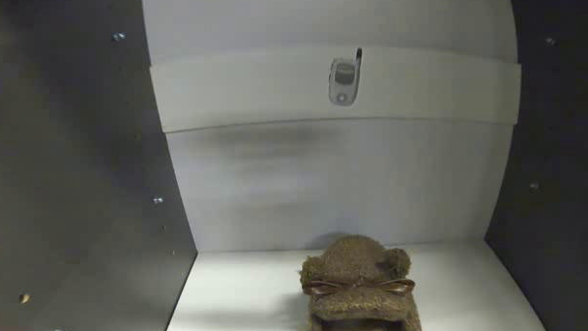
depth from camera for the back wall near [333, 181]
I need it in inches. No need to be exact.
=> Approximately 12 in
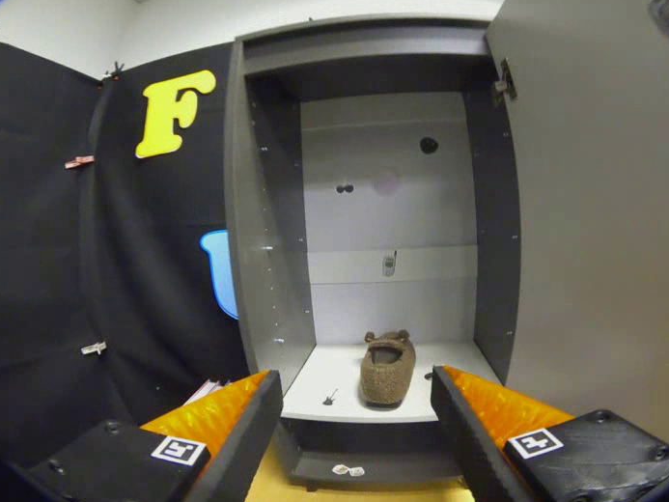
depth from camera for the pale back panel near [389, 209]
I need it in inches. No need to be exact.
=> Approximately 24 in
